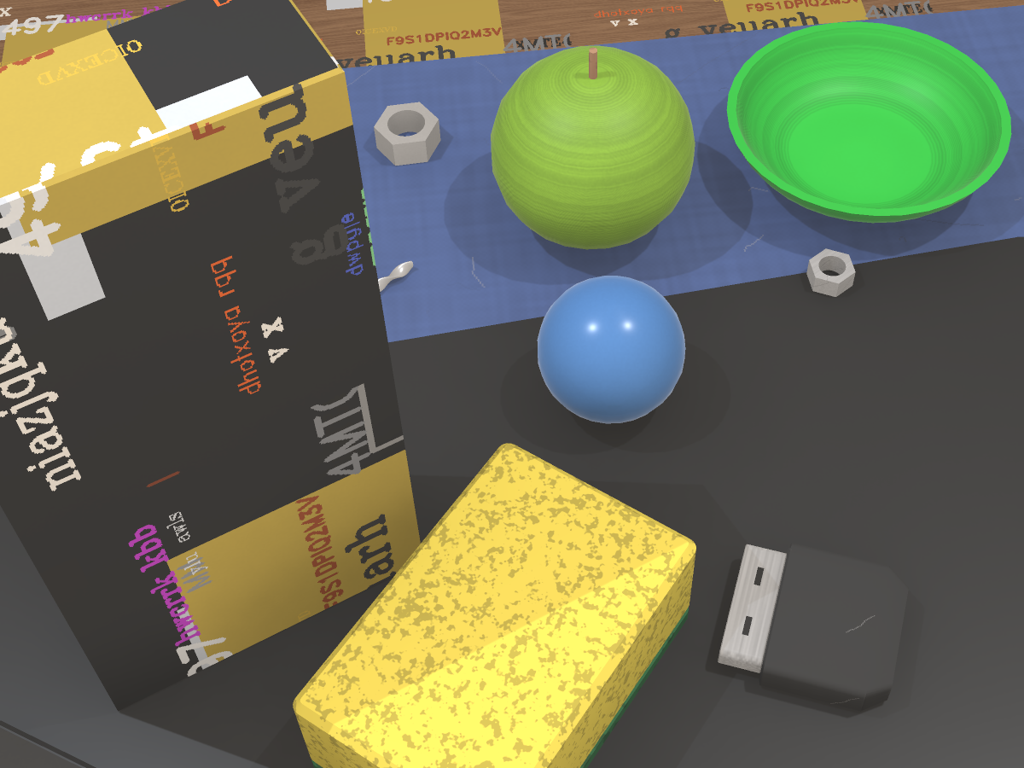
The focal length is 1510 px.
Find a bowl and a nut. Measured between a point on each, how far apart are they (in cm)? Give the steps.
Bowl: at (868, 121), depth ~ 51.4 cm
Nut: at (834, 264), depth ~ 47.7 cm
Difference in the image plane ~ 5.5 cm
Depth difference = 51.4 - 47.7 = 3.7 cm
Total distance = sqrt(difference in the image plane**2 + depth difference**2) = sqrt(5.5**2 + 3.7**2) = 6.6 cm
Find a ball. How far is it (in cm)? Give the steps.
Location: (611, 349)
Opposite edges: (538, 349), (684, 349)
Apparent span = 684 - 538 = 146 px
Real span ~ 4.1 cm
Distance from the camera = focal length * real span / apparent span = 1510 * 4.1 / 146 = 42.4 cm
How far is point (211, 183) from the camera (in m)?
0.280
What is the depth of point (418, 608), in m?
0.369
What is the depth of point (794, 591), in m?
0.398
